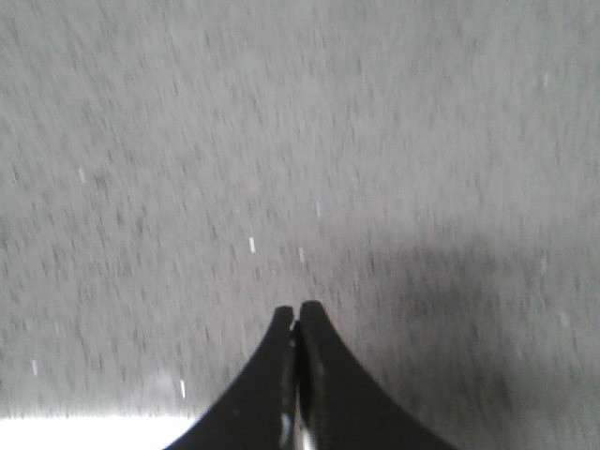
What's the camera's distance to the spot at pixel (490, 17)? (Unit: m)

About 0.301 metres.

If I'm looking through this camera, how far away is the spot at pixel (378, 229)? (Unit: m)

Close to 0.261 metres.

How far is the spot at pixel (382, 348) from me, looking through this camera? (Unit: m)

0.242 metres or so.

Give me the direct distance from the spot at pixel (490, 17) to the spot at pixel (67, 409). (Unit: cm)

About 33.6 centimetres apart.

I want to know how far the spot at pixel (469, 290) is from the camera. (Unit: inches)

9.9 inches from the camera.

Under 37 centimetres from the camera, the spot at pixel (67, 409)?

Yes.

